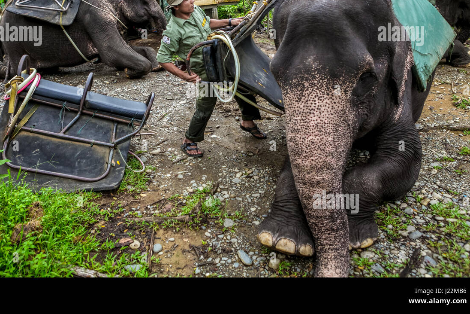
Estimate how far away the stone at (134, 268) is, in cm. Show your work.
Edge pixels: (124, 268), (142, 266)
Physical span ≈ 11.7 cm
Apparent span = √((142 - 124)² + (268 - 266)²) = 18 px
Focal length ≈ 350 px
Distance from the camera = focal length · physical span / apparent span = 350 · 11.7 / 18 = 227.5 cm
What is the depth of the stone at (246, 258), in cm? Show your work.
Edge pixels: (238, 250), (250, 265)
Physical span ≈ 13.3 cm
Apparent span = √((250 - 238)² + (265 - 250)²) = 19 px
Distance from the camera = focal length · physical span / apparent span = 350 · 13.3 / 19 = 245.0 cm
